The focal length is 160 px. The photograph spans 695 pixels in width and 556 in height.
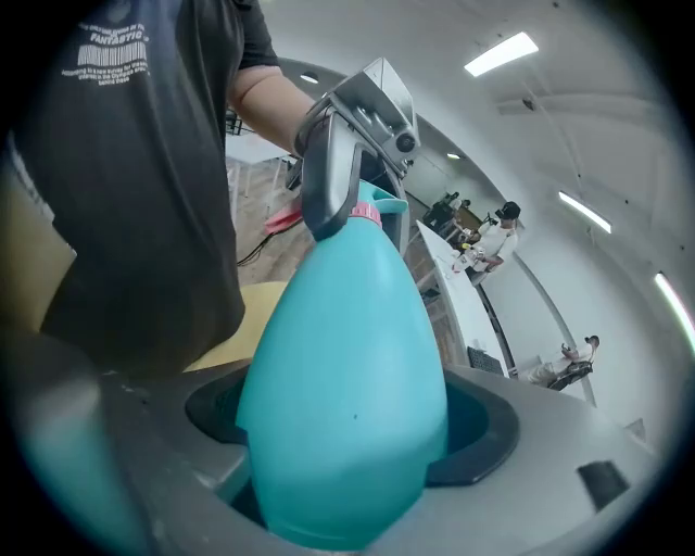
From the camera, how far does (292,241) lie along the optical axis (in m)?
1.816

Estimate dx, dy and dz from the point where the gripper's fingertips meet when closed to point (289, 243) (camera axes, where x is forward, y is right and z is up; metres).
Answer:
(1.666, -0.641, 0.423)

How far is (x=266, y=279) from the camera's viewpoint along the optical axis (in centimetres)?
138.1

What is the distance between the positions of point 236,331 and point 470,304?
1.443 meters

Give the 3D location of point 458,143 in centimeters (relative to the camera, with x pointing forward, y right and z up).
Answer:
(244.8, 232.4, 275.9)

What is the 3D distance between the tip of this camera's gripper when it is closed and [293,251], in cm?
175.6

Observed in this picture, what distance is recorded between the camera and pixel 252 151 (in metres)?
1.084

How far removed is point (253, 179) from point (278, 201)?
71.8 cm

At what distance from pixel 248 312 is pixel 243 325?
0.142 ft

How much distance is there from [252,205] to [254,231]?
533 millimetres

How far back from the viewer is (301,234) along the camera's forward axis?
1962 millimetres

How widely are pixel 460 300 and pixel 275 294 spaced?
1.189 m

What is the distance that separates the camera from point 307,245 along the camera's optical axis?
188.0cm

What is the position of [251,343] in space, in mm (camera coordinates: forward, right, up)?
(395, -262, -184)

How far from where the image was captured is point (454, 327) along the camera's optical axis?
0.853 metres

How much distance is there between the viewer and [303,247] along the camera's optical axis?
1.842 m

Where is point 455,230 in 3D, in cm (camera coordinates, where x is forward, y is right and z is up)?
(485.9, 367.9, 155.3)

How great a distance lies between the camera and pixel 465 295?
1.132m

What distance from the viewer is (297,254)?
1726mm

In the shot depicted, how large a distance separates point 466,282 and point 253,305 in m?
1.658
